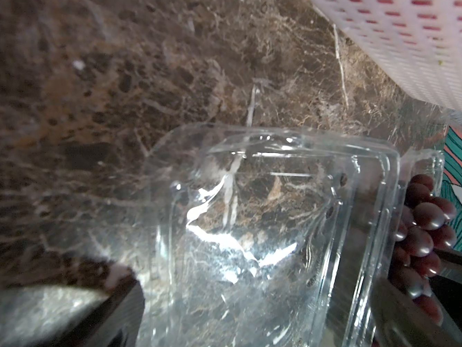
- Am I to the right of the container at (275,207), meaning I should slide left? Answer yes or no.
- No.
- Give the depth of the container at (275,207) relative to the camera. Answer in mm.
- ~148mm.
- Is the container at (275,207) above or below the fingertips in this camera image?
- Above.
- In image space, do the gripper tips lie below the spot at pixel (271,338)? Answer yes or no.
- No.
